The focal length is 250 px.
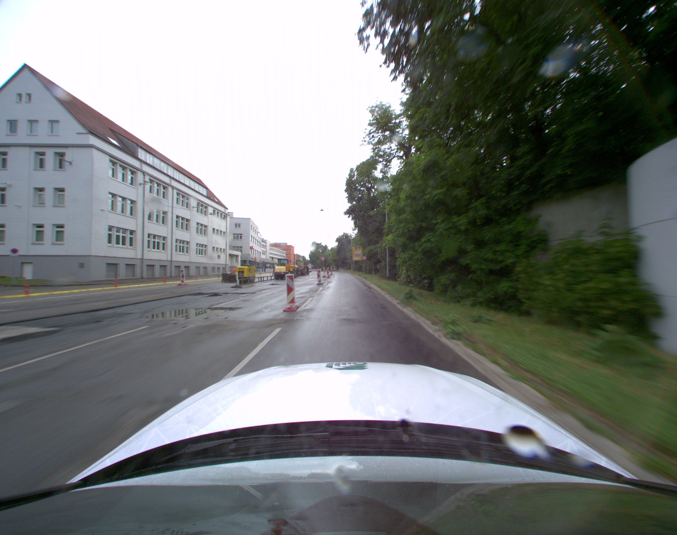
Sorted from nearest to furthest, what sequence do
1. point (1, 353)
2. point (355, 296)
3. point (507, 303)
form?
point (1, 353)
point (507, 303)
point (355, 296)

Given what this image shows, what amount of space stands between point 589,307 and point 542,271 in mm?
1817

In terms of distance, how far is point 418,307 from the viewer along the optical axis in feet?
26.7

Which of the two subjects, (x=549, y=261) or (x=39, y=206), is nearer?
(x=549, y=261)

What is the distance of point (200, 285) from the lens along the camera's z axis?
1966cm

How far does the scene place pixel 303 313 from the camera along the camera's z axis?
810 centimetres

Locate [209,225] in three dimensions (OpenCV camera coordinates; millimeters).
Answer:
(-26295, -7923, 49904)

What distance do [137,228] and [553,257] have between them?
40979 millimetres

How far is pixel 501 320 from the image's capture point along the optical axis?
21.3 ft

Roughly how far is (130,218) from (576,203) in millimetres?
40847

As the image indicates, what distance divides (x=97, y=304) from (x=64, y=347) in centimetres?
718

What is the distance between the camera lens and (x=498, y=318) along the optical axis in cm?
706

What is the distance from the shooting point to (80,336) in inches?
222

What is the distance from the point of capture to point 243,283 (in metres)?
22.3

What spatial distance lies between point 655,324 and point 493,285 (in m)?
4.79

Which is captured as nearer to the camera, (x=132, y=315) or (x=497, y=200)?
(x=132, y=315)

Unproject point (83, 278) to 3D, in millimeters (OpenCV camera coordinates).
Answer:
(-26772, 1258, 26096)

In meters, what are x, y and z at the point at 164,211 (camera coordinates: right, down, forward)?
(-26.52, -7.91, 37.49)

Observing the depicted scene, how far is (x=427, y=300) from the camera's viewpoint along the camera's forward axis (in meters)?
9.92

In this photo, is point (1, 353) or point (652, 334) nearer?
point (1, 353)

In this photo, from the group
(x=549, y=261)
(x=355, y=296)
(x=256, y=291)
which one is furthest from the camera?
(x=256, y=291)

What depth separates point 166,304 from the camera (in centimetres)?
1034

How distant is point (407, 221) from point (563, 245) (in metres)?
5.50
